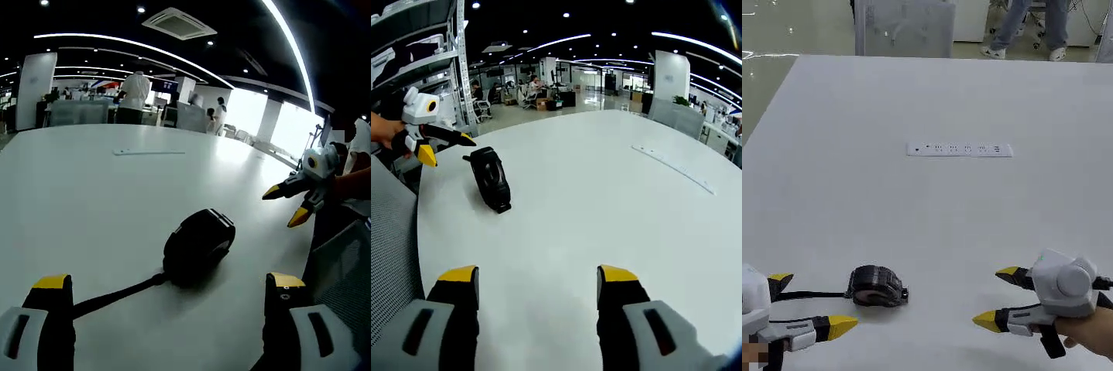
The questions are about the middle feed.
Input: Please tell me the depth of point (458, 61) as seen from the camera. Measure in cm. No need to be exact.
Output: About 64 centimeters.
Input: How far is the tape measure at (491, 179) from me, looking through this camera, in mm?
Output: 237 millimeters.
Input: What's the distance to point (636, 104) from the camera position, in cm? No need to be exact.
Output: About 447 centimeters.
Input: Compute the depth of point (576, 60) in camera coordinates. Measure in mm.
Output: About 4855 millimeters.
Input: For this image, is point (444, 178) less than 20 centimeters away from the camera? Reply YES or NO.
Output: NO
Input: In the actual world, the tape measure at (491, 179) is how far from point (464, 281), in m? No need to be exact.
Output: Best guess: 0.18 meters.
